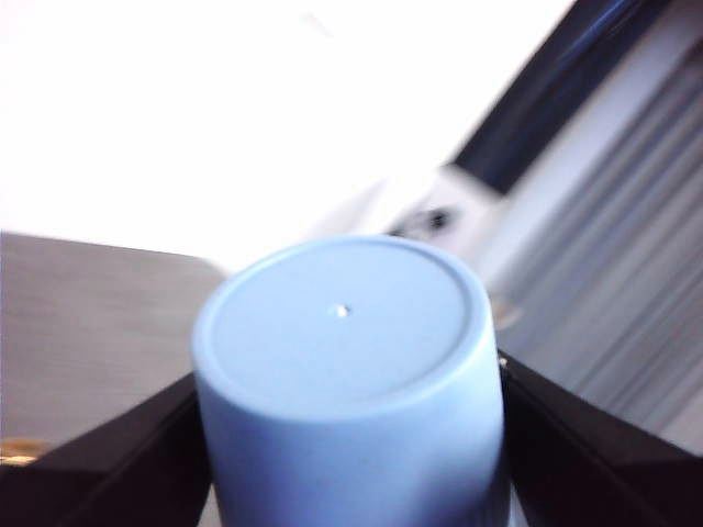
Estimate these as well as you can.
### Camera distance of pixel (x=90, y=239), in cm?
76.7

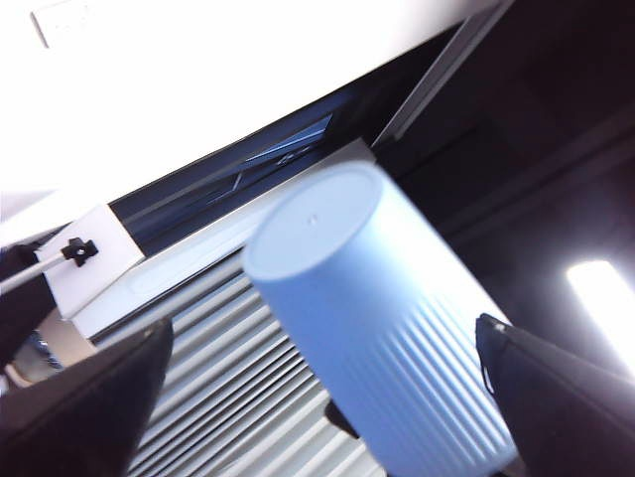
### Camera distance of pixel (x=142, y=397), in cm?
10.9

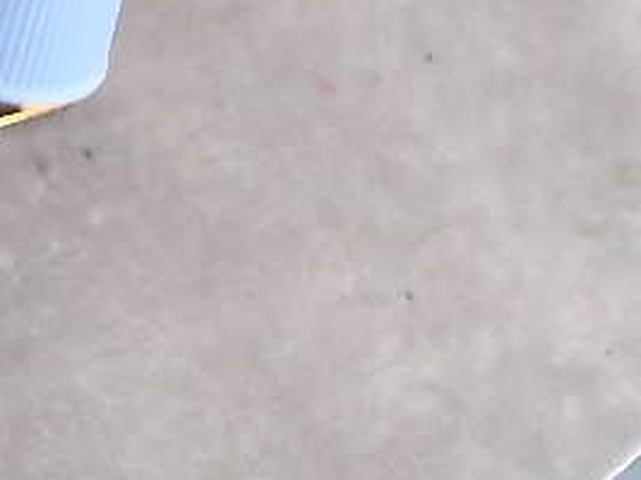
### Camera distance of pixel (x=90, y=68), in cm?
44.7

